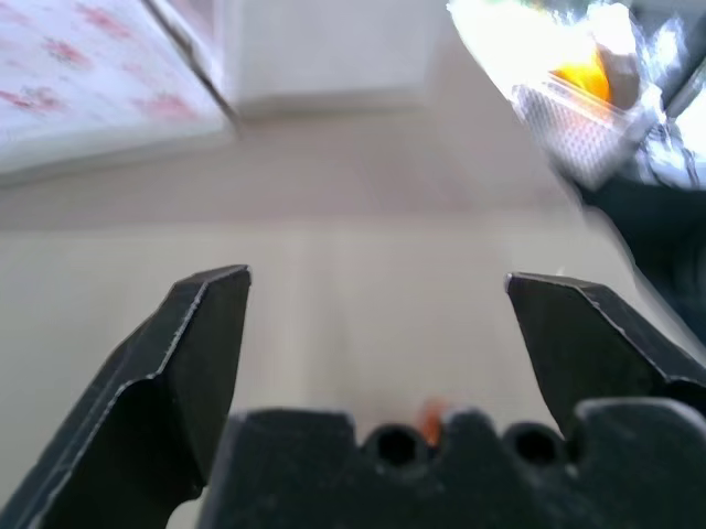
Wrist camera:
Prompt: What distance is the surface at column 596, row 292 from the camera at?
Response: 7.6cm

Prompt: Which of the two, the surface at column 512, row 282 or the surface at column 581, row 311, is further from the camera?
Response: the surface at column 512, row 282

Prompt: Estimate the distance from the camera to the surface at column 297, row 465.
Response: 4.9cm

